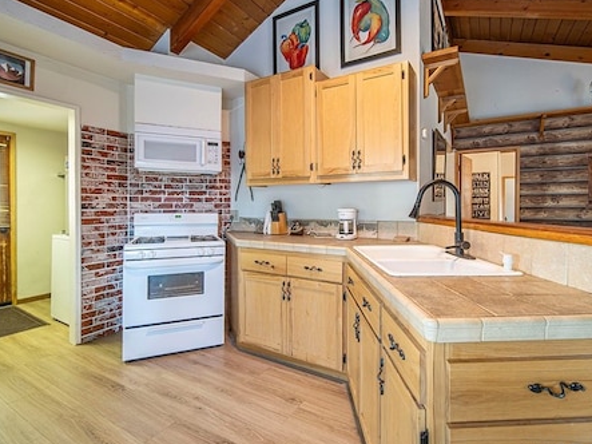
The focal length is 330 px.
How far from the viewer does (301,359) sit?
244 centimetres

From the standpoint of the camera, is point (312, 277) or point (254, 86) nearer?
point (312, 277)

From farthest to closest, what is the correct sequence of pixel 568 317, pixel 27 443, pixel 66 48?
pixel 66 48, pixel 27 443, pixel 568 317

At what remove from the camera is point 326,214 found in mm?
2995

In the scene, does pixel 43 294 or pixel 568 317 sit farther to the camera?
pixel 43 294

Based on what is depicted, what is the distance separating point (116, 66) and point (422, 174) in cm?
274

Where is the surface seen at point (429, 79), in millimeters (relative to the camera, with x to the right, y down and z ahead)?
(1037, -1098, 2373)

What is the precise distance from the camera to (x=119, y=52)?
2692 mm

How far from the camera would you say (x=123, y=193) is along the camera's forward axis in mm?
3236

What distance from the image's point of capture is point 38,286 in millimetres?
4500

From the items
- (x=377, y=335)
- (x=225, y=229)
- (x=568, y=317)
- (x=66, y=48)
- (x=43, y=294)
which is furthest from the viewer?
(x=43, y=294)

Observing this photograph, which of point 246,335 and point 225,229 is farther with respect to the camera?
point 225,229

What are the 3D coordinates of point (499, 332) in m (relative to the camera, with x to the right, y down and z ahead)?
(0.51, 0.27, 0.80)

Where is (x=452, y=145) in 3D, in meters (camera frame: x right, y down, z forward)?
(2.22, -1.09, 4.38)

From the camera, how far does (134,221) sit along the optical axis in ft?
10.7

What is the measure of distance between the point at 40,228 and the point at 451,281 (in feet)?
16.8

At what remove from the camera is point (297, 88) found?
2704 millimetres

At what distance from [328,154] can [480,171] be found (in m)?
3.25

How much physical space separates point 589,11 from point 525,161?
1.71m

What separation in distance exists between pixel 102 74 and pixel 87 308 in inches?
82.9

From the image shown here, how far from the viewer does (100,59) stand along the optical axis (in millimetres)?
2711

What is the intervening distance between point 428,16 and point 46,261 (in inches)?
209

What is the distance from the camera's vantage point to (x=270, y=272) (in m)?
2.56
